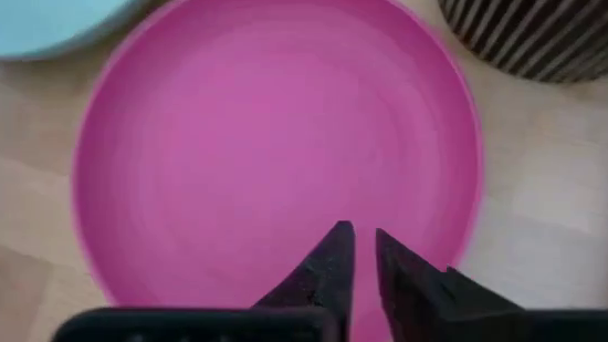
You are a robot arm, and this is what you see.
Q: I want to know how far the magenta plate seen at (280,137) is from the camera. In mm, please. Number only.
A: 188
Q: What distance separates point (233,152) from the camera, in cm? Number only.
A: 19.0
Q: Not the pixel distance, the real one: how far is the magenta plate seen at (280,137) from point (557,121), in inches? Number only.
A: 5.4
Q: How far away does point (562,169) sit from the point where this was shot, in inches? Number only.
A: 6.4
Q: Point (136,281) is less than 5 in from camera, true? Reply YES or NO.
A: NO.
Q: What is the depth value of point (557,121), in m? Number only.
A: 0.168
